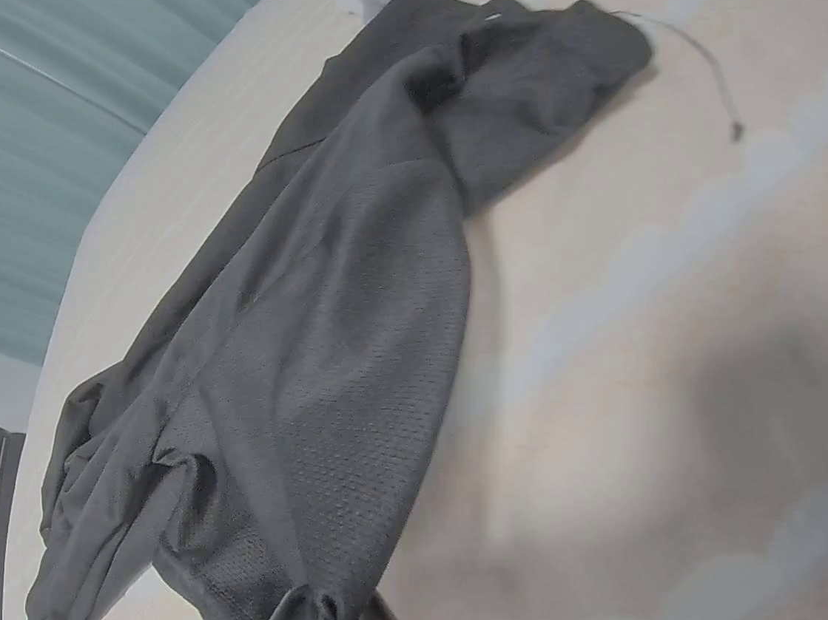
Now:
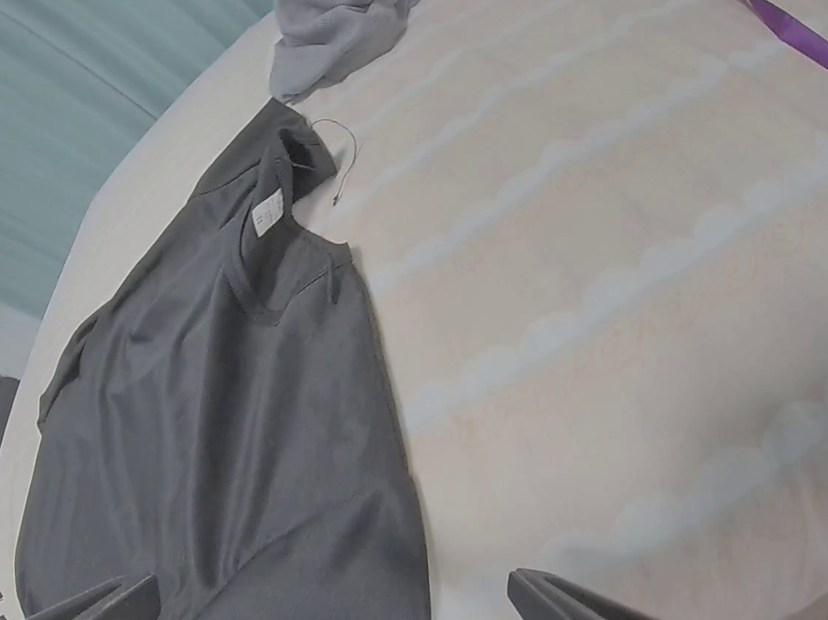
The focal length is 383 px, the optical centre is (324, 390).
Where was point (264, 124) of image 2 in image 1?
[403, 24]
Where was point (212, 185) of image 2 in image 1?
[310, 132]
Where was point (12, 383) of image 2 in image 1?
[19, 438]
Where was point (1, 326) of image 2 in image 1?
[3, 378]
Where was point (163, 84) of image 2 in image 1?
[152, 94]
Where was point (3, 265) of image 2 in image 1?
out of view
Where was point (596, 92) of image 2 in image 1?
out of view
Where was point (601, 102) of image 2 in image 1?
out of view
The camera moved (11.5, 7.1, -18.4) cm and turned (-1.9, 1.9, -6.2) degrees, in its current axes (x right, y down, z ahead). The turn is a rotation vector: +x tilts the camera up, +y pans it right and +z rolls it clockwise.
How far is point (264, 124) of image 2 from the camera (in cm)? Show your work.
Match in image 1: (403, 24)
Lens distortion: too large to triangulate
Estimated depth ≈ 32.5 cm
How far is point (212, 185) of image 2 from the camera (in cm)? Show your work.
Match in image 1: (310, 132)
Lens distortion: too large to triangulate
Estimated depth ≈ 35.2 cm
